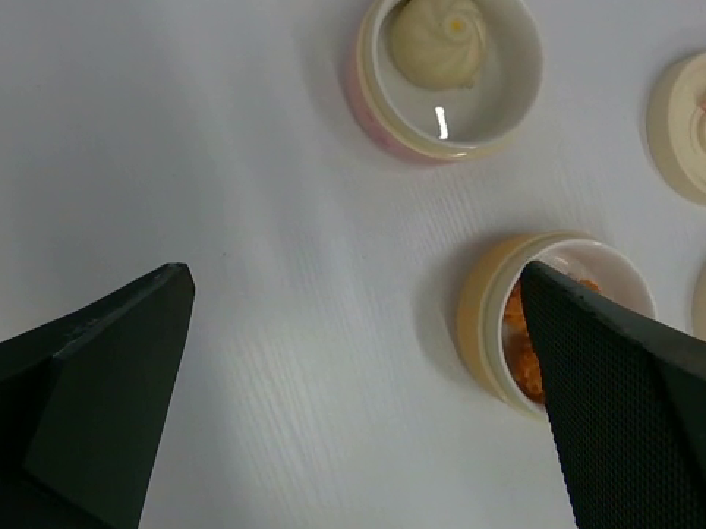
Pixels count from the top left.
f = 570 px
Question: Given the gripper's current pointing direction, how far ahead of the fingertips is the pale round ball @ (x=435, y=38)?
1. 2.2 centimeters 2. 4.6 centimeters 3. 9.6 centimeters 4. 20.4 centimeters
Answer: 4. 20.4 centimeters

Question: Say whether the arm needs to shift left or right to align with the pale round ball @ (x=435, y=38).
1. left 2. right
Answer: 2. right

